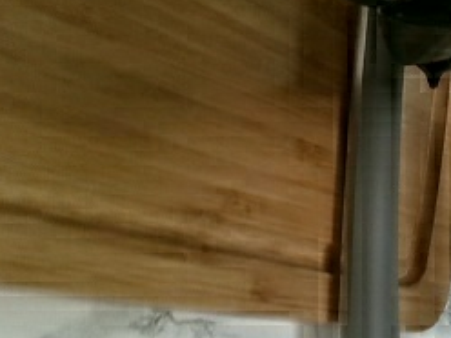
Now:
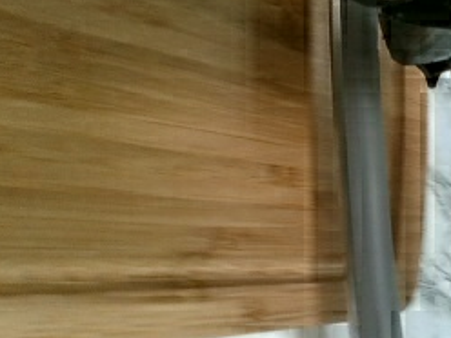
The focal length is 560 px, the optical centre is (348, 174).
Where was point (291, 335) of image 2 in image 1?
[302, 333]
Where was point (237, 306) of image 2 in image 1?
[244, 279]
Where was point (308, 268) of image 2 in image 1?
[323, 255]
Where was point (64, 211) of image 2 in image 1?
[72, 137]
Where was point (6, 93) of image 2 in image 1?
[33, 6]
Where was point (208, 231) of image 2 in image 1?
[223, 192]
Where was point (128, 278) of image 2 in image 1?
[129, 222]
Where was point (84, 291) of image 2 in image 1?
[79, 225]
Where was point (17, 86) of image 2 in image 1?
[45, 1]
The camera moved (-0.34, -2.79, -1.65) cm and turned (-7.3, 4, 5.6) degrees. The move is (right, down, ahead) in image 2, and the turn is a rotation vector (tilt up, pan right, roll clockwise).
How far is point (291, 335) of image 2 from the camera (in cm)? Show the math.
Match in image 1: (302, 333)
Lens distortion: small
Without the rotation = (302, 333) rotated by (7.3, -4, -5.6) degrees = (276, 265)
Disparity in y = 265 - 335 = -70 px
Pixels from centre = 265 - 174 = 91 px
Depth = (focal length * move down - pixels from centre * move ahead) / disparity = (560 * (-2.79) - 91 * (-1.65)) / (-70) = (-1562.4 - (-150.15)) / (-70) = -1412.25 / (-70) = 20.2 cm
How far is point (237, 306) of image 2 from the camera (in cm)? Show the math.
Match in image 1: (244, 279)
Lens distortion: small
Without the rotation = (244, 279) rotated by (7.3, -4, -5.6) degrees = (212, 219)
Disparity in y = 219 - 306 = -87 px
Pixels from centre = 219 - 174 = 45 px
Depth = (focal length * move down - pixels from centre * move ahead) / disparity = (560 * (-2.79) - 45 * (-1.65)) / (-87) = (-1562.4 - (-74.25)) / (-87) = -1488.15 / (-87) = 17.1 cm
